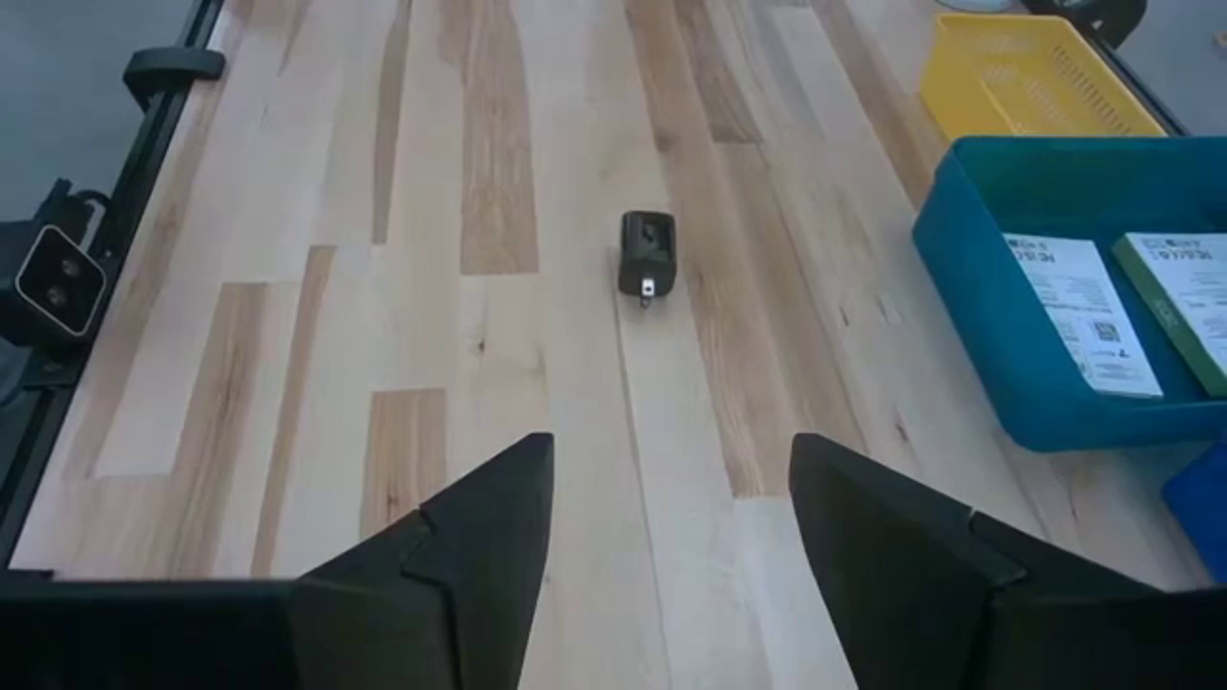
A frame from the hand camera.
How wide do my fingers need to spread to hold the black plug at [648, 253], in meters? 0.031
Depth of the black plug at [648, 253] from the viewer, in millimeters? 346
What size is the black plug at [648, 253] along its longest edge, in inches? 2.1
